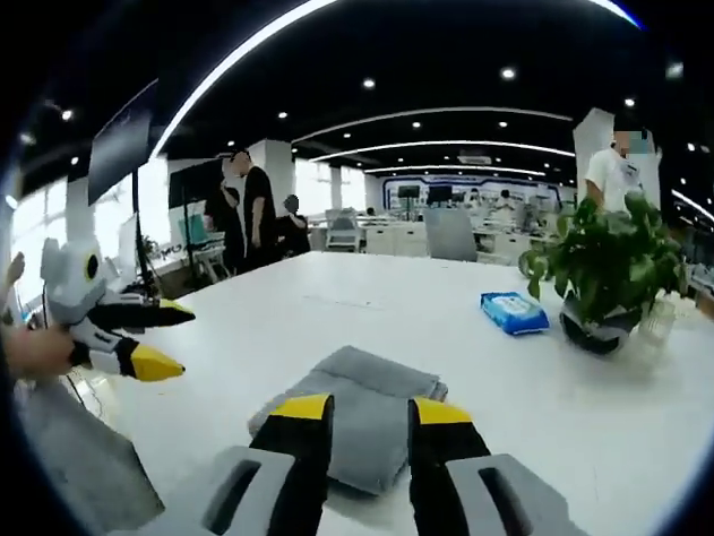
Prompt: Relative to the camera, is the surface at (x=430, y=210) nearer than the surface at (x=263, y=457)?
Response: no

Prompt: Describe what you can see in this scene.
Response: A folded gray cloth lies on a white table in front of a gripper, with a blue packet and a leafy plant off to the right. Another gripper is held at the left side. Several people, chairs and desks are visible in the bright room behind the table.

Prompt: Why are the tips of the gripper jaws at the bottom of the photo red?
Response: The tips of those jaws are actually yellow, not red.

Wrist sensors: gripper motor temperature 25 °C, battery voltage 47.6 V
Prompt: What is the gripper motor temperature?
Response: The gripper motor temperature is 25 °C.

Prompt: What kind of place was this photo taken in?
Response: An open-plan office

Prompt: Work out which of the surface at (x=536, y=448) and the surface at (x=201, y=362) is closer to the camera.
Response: That would be the surface at (x=536, y=448).

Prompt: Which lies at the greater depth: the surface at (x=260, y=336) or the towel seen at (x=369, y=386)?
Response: I'd go with the surface at (x=260, y=336).

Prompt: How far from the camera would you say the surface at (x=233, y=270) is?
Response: I'd say 2275 millimeters.

